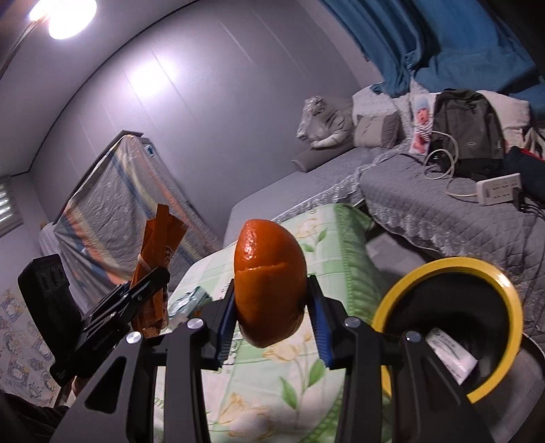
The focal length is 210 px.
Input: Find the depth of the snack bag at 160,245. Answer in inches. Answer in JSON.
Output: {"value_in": 7.1}
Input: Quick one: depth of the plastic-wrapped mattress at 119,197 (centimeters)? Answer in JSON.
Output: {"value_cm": 141.1}
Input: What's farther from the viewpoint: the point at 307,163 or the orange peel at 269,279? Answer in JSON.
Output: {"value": "point at 307,163"}
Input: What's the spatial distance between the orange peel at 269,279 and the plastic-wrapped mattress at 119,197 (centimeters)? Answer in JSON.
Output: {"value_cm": 187.6}
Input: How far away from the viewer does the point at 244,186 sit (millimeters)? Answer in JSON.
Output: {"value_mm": 2087}
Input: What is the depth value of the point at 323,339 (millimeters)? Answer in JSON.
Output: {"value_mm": 73}
